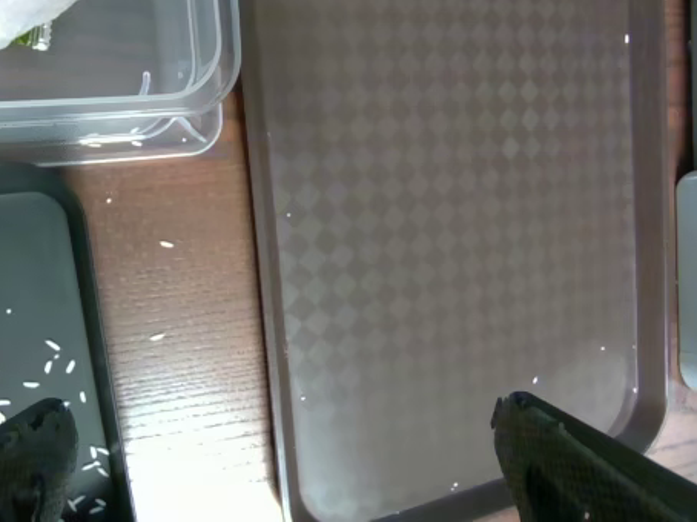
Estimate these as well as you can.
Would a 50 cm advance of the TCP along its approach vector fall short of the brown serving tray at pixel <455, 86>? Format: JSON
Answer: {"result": false}
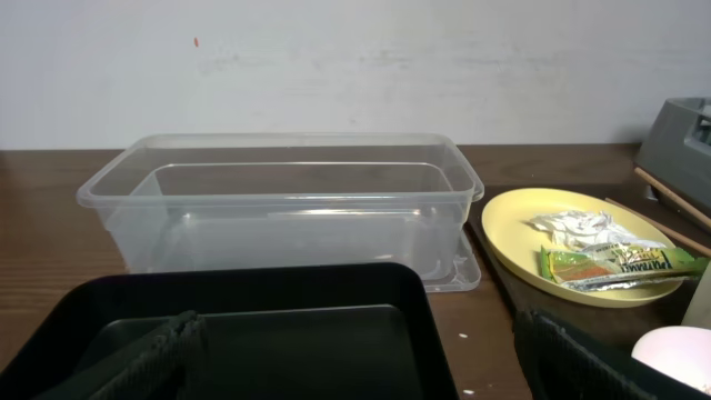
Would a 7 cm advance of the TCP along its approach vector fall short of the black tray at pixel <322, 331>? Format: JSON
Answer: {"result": true}
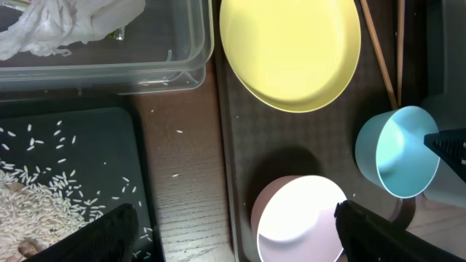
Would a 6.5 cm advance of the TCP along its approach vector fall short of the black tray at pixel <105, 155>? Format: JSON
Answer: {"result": true}
